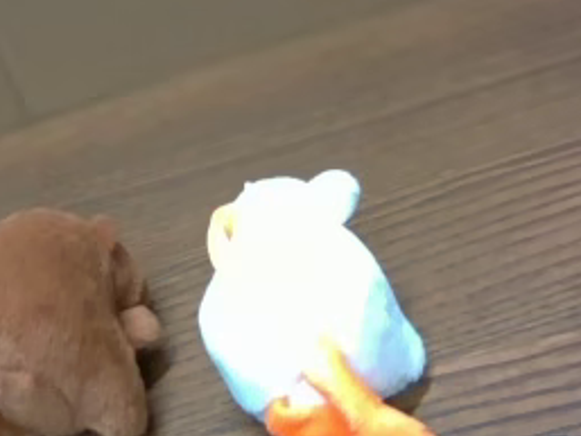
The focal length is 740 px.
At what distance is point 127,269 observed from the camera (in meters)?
0.344

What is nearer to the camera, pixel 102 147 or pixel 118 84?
pixel 102 147

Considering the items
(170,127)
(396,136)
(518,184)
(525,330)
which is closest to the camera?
(525,330)

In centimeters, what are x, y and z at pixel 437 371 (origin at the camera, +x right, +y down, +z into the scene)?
(5.7, 6.2, 31.1)

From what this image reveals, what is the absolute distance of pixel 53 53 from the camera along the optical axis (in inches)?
22.69

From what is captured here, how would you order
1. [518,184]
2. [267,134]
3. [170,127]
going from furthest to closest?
1. [170,127]
2. [267,134]
3. [518,184]

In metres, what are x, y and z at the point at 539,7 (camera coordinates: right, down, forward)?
(0.172, -0.149, 0.553)

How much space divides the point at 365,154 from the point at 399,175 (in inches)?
1.24

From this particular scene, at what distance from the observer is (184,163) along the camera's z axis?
48.8cm

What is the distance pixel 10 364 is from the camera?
0.274 meters

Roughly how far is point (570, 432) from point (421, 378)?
56 millimetres

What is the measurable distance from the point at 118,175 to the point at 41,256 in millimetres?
206

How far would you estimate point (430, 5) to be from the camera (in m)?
0.598

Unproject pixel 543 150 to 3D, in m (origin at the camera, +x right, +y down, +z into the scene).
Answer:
(0.131, -0.036, 0.416)

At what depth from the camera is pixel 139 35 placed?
586 millimetres

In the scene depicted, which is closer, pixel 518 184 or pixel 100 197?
pixel 518 184

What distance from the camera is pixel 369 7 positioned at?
0.621 metres

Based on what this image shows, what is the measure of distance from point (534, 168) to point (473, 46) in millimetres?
155

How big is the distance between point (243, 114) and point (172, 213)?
11.6cm

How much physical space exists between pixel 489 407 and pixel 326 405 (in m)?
0.069

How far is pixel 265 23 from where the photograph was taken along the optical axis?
607 millimetres

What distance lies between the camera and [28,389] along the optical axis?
277 millimetres

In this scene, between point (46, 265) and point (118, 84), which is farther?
point (118, 84)
